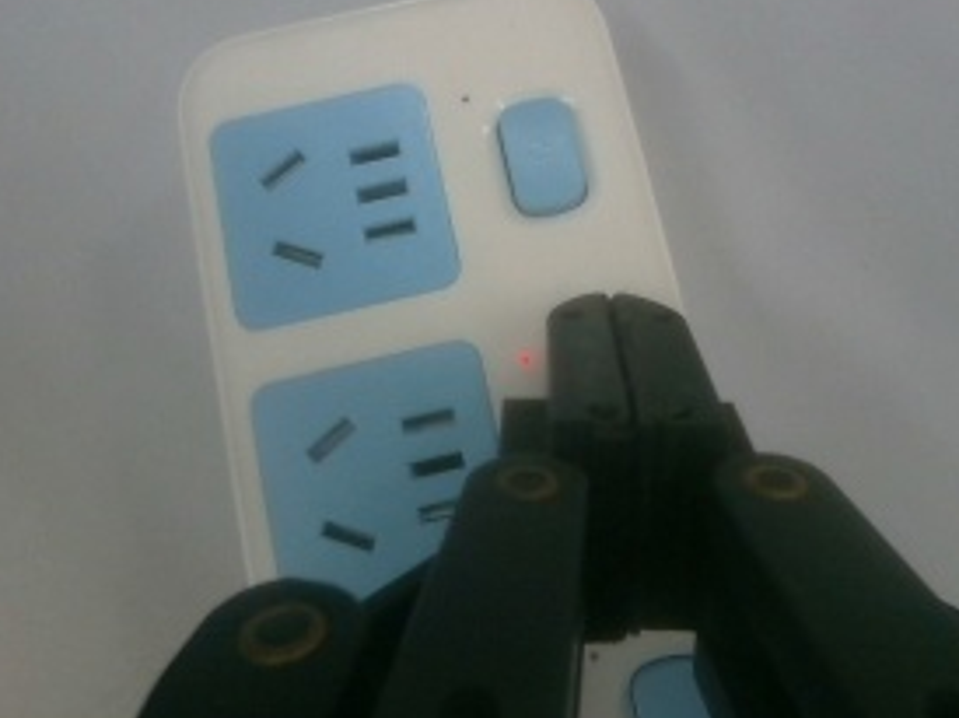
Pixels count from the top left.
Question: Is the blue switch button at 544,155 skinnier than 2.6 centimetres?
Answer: yes

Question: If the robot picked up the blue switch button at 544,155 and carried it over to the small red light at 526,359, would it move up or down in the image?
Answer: down

